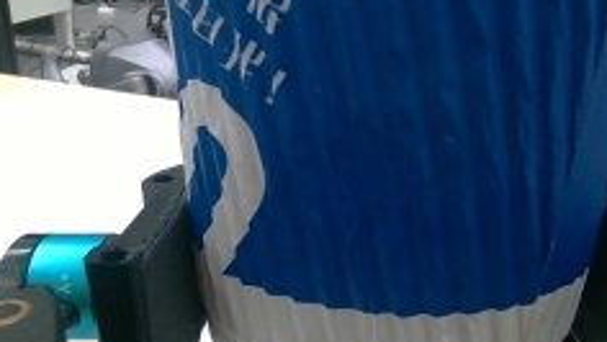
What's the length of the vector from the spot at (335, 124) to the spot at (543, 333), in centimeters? My estimate is 4.5 cm.
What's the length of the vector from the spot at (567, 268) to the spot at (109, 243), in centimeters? My estimate is 6.6 cm.
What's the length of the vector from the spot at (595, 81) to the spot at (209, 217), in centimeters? My estimate is 5.4 cm.
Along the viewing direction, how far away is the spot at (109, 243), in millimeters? About 83 mm.
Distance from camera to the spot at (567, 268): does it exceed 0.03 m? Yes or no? Yes.
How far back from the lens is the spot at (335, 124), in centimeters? Its depth is about 6.7 cm.
